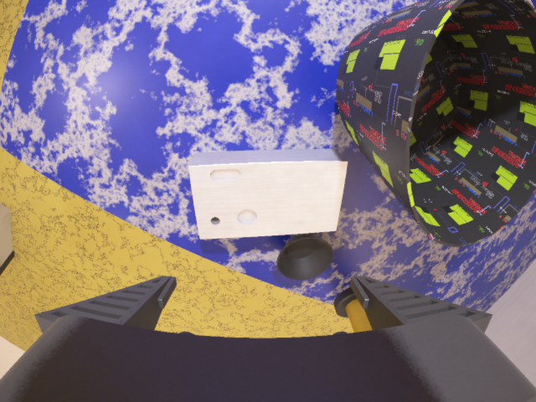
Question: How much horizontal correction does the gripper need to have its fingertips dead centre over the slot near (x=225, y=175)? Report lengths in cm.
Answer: Roughly 3.8 centimeters.

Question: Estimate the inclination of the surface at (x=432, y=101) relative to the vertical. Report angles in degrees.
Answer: Roughly 90 degrees.

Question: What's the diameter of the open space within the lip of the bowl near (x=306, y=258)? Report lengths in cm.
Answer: Roughly 8.1 centimeters.

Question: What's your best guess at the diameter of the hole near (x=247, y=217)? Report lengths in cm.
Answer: Roughly 2.4 centimeters.

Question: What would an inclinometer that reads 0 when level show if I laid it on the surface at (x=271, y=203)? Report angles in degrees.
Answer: Roughly 0 degrees.

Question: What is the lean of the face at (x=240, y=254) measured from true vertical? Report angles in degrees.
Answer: Roughly 90 degrees.

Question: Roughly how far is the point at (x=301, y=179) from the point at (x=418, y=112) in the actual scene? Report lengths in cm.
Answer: Roughly 19.0 centimeters.

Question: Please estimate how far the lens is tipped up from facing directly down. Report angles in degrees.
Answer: Roughly 31 degrees.

